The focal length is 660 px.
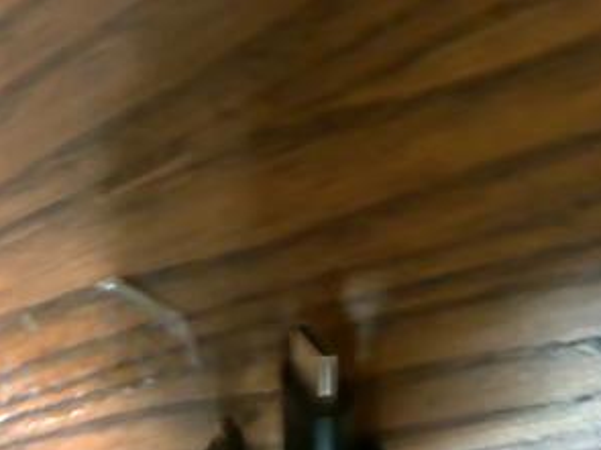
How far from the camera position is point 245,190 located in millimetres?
80

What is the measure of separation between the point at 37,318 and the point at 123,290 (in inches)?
0.63

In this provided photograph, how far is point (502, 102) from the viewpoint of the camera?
0.226 ft

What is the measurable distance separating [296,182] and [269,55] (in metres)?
0.015

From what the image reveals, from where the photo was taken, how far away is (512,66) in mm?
67

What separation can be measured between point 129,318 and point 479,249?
4.9 centimetres

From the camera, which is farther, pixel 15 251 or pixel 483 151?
pixel 15 251

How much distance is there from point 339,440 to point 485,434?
0.066 ft

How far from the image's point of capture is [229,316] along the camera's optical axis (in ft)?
0.294

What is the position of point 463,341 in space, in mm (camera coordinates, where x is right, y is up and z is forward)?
(21, -15, 83)

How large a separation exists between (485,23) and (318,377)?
1.91 inches

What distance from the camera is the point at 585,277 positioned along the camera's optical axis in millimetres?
76

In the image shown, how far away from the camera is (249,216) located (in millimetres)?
82

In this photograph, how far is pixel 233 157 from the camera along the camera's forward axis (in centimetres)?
7.8

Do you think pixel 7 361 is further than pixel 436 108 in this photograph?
Yes

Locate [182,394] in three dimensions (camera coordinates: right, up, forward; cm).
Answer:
(-1.7, -2.5, 9.8)

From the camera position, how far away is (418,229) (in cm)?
7.8

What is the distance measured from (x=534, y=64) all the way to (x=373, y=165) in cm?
2.0

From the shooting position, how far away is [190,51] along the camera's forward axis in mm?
74

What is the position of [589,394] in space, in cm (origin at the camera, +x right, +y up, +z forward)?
(3.7, -2.2, 8.3)
